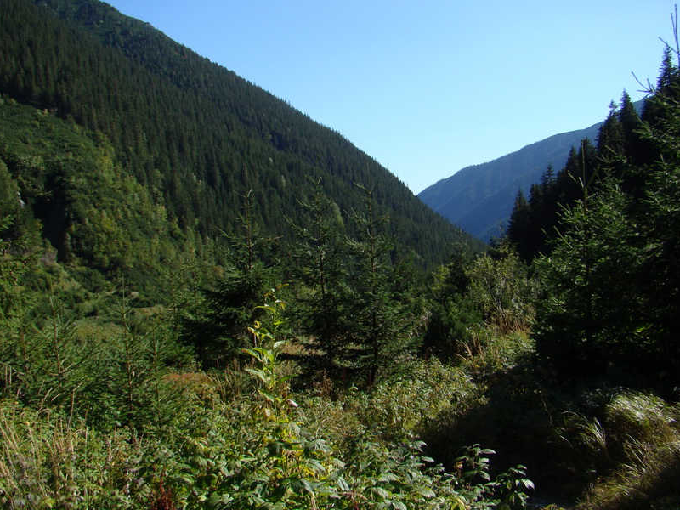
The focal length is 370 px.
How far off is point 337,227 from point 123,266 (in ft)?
226

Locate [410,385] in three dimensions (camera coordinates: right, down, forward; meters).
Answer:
(1.17, 2.17, 6.18)

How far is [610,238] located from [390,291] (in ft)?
16.9

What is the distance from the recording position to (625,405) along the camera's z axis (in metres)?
3.36

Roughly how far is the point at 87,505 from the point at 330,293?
7.10m

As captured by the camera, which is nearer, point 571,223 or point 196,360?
point 571,223

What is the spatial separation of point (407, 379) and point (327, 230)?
4.28 meters

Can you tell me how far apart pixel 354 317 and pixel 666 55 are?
6.92 m

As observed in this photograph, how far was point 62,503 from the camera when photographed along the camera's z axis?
225 centimetres

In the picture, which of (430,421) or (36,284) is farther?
(36,284)

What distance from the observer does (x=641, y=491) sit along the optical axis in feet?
8.41

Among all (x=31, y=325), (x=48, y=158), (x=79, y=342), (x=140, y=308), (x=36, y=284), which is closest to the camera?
(x=31, y=325)

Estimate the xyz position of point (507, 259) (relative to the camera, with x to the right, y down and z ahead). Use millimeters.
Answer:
(9061, 261, 19882)

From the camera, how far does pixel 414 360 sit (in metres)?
8.69

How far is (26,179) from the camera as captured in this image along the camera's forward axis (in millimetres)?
68837

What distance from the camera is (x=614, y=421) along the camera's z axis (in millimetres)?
3342

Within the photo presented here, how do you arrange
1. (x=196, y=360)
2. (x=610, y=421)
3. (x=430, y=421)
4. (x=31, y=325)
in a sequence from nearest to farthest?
(x=610, y=421) < (x=430, y=421) < (x=31, y=325) < (x=196, y=360)

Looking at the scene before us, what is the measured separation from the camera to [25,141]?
7579cm

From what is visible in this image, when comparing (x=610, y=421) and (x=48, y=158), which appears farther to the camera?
(x=48, y=158)

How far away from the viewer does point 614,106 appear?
44605mm

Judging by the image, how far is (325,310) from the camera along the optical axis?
30.7 feet

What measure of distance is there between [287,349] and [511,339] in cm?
1041

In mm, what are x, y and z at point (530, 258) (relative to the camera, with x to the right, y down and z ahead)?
(20990, 440, 40450)
